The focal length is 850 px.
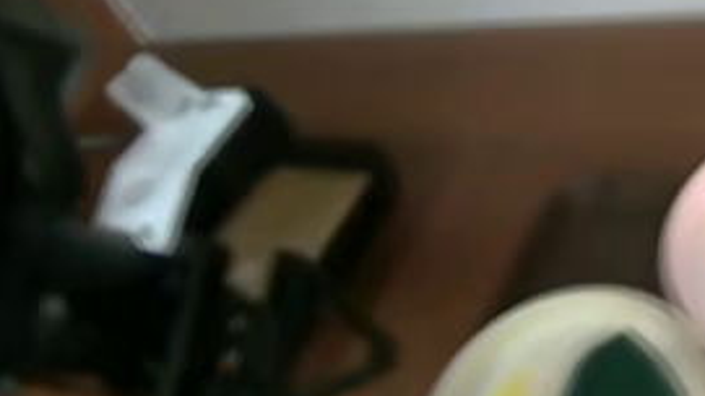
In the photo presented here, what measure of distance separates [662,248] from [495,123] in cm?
22.7

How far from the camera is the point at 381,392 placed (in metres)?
0.596

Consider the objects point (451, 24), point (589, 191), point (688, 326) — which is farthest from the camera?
point (451, 24)

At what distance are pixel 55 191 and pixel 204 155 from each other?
0.204ft

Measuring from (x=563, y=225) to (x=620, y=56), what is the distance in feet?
0.646

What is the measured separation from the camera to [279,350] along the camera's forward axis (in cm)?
30.8

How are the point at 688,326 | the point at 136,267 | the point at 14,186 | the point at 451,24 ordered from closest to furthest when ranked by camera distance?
the point at 14,186
the point at 136,267
the point at 688,326
the point at 451,24

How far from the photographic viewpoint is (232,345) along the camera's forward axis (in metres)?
0.312

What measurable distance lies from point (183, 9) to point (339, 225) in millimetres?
529

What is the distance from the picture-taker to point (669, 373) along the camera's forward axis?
1.523ft

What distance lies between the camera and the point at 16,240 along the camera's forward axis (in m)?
0.298

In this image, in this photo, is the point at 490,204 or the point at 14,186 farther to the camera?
the point at 490,204

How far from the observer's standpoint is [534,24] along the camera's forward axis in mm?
810

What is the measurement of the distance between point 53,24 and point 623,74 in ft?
1.730

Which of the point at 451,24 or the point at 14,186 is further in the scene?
the point at 451,24

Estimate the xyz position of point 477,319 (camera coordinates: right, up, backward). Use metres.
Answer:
(0.089, -0.085, -0.595)

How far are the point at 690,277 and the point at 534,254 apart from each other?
0.435 ft

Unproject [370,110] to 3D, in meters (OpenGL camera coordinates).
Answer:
(0.021, 0.086, -0.841)

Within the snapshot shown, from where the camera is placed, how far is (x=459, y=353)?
583 mm

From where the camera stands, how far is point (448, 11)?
0.864m

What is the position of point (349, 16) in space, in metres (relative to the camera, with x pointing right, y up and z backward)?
(0.000, 0.201, -0.952)

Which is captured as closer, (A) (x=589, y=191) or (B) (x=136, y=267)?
(B) (x=136, y=267)

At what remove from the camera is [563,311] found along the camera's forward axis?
53.8 centimetres
